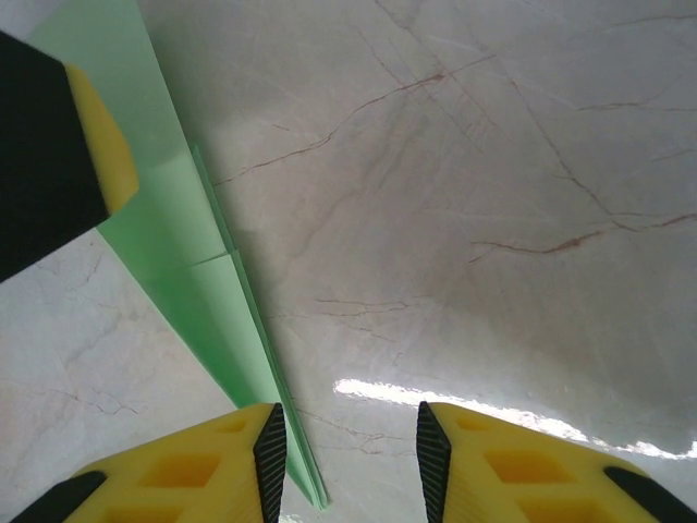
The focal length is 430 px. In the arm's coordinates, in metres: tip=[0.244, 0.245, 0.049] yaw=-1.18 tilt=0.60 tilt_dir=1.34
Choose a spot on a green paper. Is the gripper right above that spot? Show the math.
Green paper: pixel (170, 236)
Where the gripper would land: (414, 365)
Error right in the picture ~ -0.095 m
Error up in the picture ~ 0.037 m
Picture right, in the arm's axes = (cos(yaw), sin(yaw)) = (cos(-1.18), sin(-1.18)) = (0.381, -0.925)
Picture up, in the arm's axes = (-sin(yaw), cos(yaw)) = (0.925, 0.381)
Move = error right * picture right + error up * picture up = -0.095 * (0.381, -0.925) + 0.037 * (0.925, 0.381) = (-0.002, 0.102) m
Target = tip + move = (0.244, 0.245) + (-0.002, 0.102) = (0.242, 0.347) m
Distance to move = sqrt((-0.002)**2 + 0.102**2) = 0.102 m
Lined up (within 0.02 m)? 0.102 >= 0.02, so no
